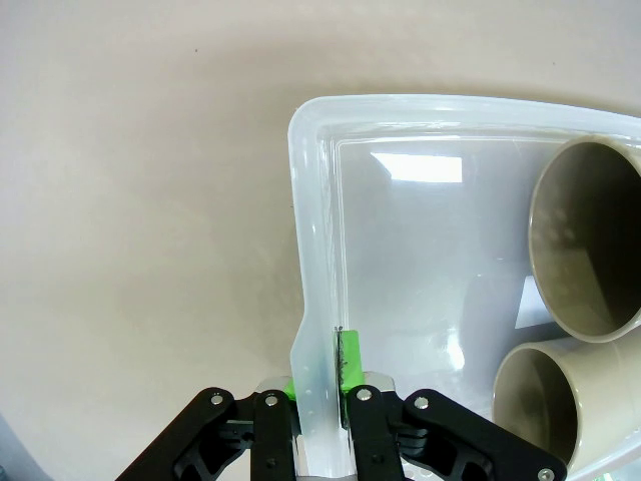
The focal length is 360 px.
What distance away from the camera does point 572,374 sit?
12.2 centimetres

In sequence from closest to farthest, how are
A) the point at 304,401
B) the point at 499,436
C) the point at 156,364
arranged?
the point at 499,436 → the point at 304,401 → the point at 156,364

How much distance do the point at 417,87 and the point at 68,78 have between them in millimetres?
182

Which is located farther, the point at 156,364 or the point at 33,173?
the point at 156,364

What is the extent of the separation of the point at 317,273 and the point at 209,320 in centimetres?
10.4

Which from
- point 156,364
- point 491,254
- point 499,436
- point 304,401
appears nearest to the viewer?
point 499,436

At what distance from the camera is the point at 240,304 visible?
195 mm

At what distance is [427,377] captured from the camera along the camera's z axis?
18.5 centimetres

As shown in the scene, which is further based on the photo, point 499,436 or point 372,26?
point 372,26

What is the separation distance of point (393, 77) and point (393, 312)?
4.36 inches

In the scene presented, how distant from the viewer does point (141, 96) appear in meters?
0.154

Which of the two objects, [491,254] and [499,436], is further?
[491,254]

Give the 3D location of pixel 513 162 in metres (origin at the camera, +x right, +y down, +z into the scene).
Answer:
(0.091, -0.039, 0.152)

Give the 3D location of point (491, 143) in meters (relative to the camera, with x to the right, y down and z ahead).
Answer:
(0.079, -0.047, 0.151)

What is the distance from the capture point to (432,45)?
0.475 ft

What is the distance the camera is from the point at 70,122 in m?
0.158

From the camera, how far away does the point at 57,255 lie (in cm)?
18.7

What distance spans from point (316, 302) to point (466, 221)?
85 mm

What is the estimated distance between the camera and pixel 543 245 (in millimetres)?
155

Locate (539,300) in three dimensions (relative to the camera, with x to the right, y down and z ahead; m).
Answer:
(0.121, 0.030, 0.174)

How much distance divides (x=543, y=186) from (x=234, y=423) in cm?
15.9

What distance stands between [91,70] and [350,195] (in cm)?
15.0

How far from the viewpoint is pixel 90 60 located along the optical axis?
0.479 ft
